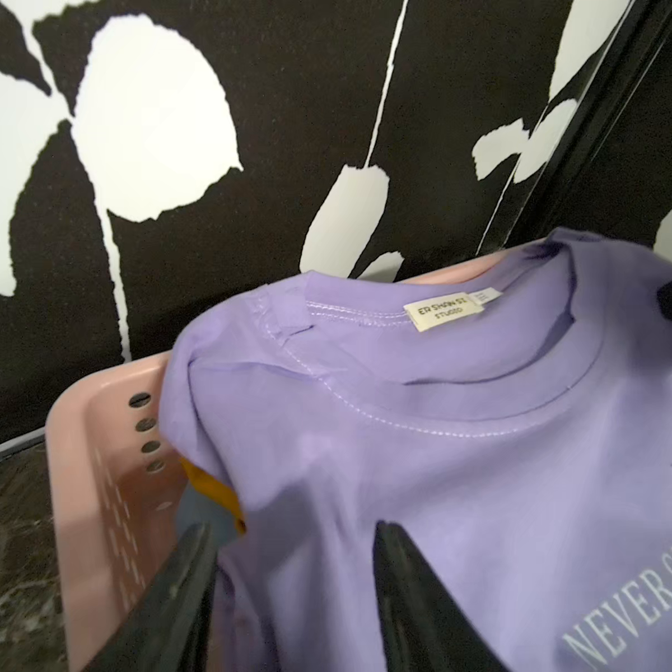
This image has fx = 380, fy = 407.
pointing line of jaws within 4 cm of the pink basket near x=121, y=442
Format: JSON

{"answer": false}

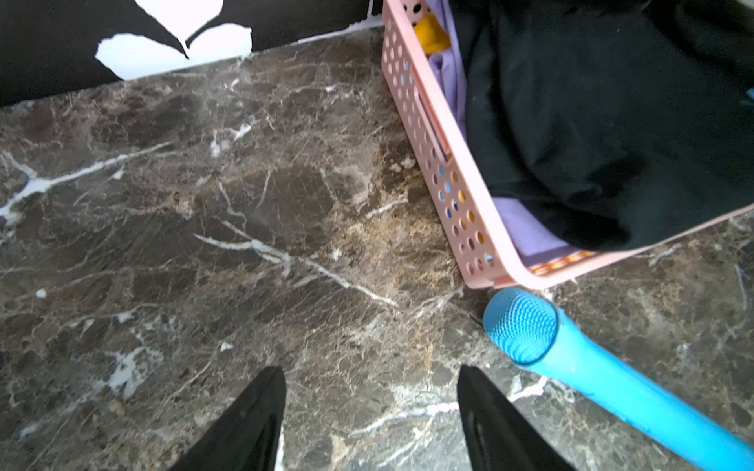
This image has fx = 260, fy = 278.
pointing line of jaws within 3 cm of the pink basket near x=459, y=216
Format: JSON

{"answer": false}

